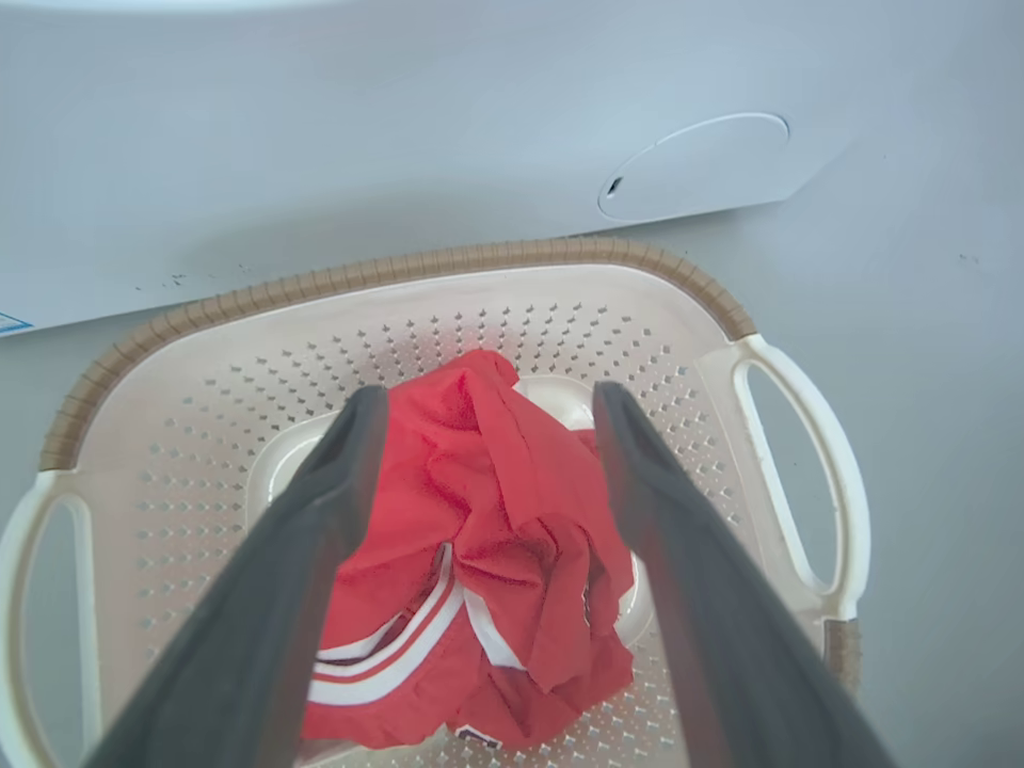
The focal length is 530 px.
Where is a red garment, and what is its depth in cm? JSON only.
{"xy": [492, 478], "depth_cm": 26.0}
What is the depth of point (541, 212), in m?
0.330
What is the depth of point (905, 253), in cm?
42.1
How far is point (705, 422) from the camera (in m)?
0.294
